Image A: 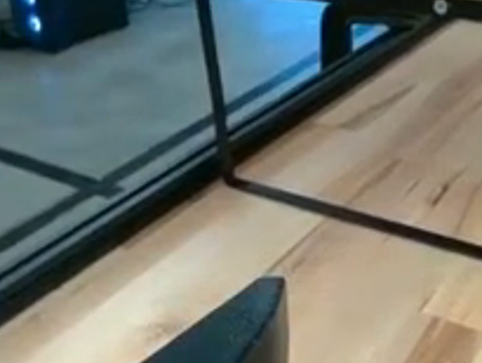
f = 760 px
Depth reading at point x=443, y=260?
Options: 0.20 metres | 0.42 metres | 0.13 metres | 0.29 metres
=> 0.42 metres
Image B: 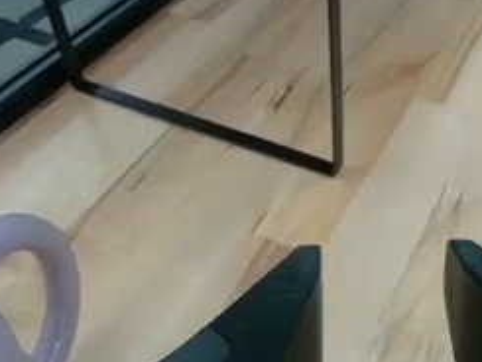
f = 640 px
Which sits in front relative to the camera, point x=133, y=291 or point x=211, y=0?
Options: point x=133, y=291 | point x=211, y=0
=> point x=133, y=291
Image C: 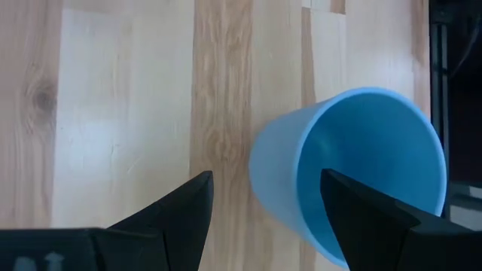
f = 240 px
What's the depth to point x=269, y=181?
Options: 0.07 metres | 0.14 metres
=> 0.14 metres
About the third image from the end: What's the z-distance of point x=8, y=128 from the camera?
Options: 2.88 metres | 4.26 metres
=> 2.88 metres
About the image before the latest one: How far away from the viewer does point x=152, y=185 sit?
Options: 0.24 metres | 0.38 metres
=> 0.38 metres
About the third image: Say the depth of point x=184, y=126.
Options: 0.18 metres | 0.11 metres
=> 0.18 metres
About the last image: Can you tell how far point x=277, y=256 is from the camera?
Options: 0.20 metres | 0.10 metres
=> 0.20 metres
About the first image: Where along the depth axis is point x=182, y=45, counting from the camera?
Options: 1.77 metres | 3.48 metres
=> 3.48 metres
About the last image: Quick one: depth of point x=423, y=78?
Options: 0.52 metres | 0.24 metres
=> 0.24 metres
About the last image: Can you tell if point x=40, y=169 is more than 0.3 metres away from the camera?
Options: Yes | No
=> No
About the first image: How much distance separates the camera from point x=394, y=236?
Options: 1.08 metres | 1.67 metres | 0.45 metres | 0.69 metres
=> 0.45 metres
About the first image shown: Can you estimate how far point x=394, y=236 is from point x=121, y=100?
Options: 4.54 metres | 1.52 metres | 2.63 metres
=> 2.63 metres
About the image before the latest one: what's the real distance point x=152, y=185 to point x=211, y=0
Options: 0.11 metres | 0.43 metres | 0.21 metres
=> 0.21 metres
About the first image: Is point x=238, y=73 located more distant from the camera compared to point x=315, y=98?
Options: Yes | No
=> Yes
